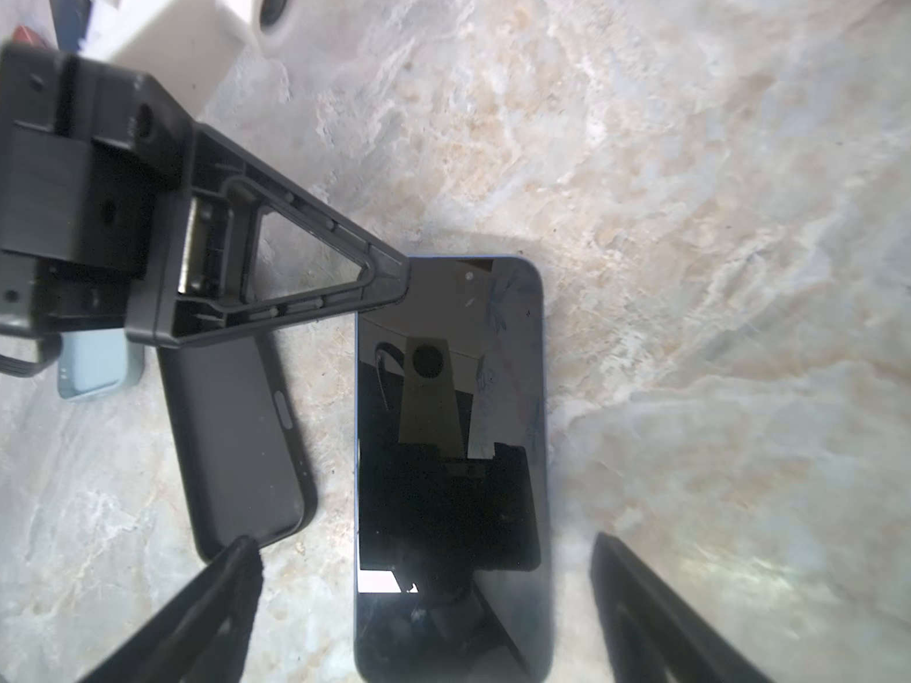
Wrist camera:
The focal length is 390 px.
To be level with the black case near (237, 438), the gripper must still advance 10.3 centimeters.
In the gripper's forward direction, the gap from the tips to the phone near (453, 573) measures 3.3 centimeters.
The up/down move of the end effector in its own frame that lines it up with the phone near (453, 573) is 5.5 centimeters down.
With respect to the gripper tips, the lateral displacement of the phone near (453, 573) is 1.2 centimeters to the right.
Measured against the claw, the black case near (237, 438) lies left.
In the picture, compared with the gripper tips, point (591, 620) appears lower.
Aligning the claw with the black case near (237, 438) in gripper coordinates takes 9.9 centimeters to the left and 5.2 centimeters down.
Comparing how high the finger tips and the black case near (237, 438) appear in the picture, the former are lower.
